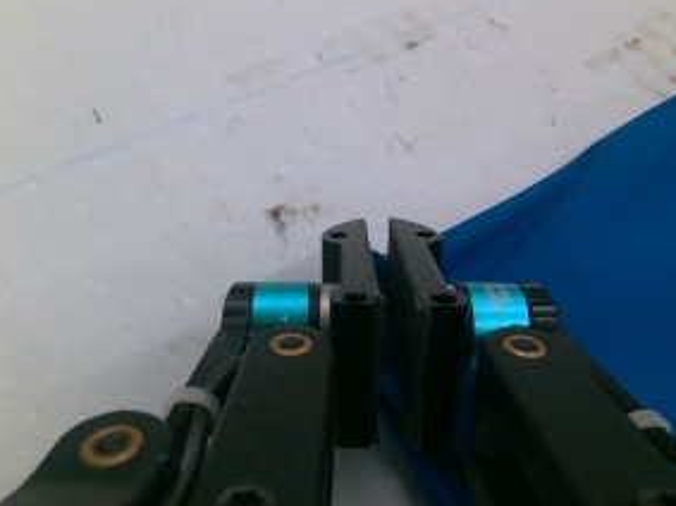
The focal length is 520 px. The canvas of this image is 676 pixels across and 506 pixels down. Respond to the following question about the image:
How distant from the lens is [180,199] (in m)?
0.127

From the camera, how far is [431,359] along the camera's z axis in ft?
0.268

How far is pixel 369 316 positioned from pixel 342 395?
0.047ft

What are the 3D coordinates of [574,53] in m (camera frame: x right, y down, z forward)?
(0.076, -0.064, 0.168)

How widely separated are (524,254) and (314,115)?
0.069 meters

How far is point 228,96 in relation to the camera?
5.75 inches

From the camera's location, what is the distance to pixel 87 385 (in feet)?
0.338

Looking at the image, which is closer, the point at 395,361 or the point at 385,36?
the point at 395,361

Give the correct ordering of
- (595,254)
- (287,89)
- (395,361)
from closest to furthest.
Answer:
(395,361) → (595,254) → (287,89)

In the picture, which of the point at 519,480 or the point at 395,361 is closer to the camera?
the point at 519,480

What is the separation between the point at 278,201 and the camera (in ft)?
0.425

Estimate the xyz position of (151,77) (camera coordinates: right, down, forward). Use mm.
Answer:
(-53, -50, 148)

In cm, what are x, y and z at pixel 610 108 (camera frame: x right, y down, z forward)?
(8.2, -4.3, 15.7)

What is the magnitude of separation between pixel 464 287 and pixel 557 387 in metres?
0.026

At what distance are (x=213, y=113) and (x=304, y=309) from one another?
0.080 metres

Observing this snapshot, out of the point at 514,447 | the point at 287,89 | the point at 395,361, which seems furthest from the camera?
the point at 287,89

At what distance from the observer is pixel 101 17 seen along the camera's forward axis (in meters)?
0.158

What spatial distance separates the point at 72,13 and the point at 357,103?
93 millimetres

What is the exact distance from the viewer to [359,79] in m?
0.154

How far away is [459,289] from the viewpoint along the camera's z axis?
0.288ft

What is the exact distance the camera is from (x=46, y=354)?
4.15 inches

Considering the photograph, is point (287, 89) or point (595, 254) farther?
point (287, 89)

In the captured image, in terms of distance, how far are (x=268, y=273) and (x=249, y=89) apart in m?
0.060
